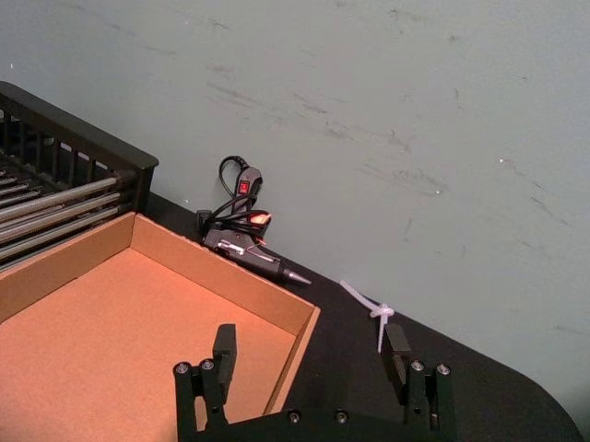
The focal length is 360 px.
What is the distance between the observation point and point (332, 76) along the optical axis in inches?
13.92

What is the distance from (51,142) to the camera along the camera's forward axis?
0.379 m

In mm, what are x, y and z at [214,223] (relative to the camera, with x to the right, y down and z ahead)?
(-88, -3, 386)

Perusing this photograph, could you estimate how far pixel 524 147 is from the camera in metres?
0.327

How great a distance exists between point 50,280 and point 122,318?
0.059m

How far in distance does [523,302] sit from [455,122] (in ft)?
0.663

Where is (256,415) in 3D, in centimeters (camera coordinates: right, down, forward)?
(-2.9, 13.6, 25.8)

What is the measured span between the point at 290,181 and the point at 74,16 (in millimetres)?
320

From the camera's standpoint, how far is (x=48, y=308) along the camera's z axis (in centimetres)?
27.1

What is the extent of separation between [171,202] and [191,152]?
0.077 m

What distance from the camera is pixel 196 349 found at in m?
0.287

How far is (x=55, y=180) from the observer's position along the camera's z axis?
0.375 metres

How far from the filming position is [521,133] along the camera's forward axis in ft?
1.061

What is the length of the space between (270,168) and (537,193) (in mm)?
267

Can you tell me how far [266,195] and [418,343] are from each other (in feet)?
0.770

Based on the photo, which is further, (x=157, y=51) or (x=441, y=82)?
(x=157, y=51)

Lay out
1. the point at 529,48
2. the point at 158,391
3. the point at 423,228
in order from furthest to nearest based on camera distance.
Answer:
the point at 423,228 > the point at 529,48 > the point at 158,391

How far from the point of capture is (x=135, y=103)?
0.432m

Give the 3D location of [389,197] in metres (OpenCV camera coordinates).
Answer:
(0.096, -0.030, 0.380)

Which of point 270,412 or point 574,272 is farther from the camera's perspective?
point 574,272

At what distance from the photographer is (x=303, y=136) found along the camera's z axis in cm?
38.2

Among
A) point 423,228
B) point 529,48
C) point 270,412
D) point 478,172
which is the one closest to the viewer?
point 270,412
